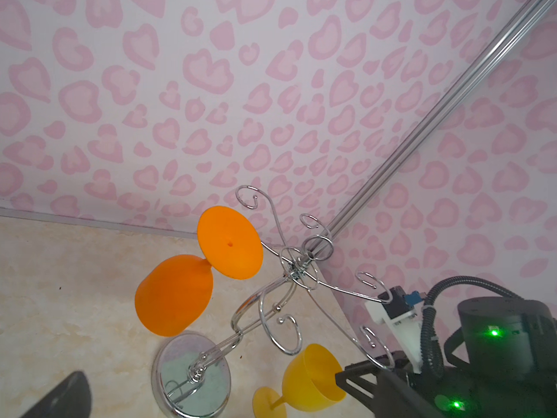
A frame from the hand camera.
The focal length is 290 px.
<question>Is it the spot at pixel (137, 27) or the spot at pixel (366, 91) that's closer to the camera?</question>
<answer>spot at pixel (137, 27)</answer>
<question>Under 300 millimetres from the camera, the spot at pixel (531, 205)? Answer yes or no.</question>
<answer>no</answer>
<question>How far is the spot at pixel (379, 308) from where the picture was taken? Use mm. Roughly is fine.</question>
<answer>395</answer>
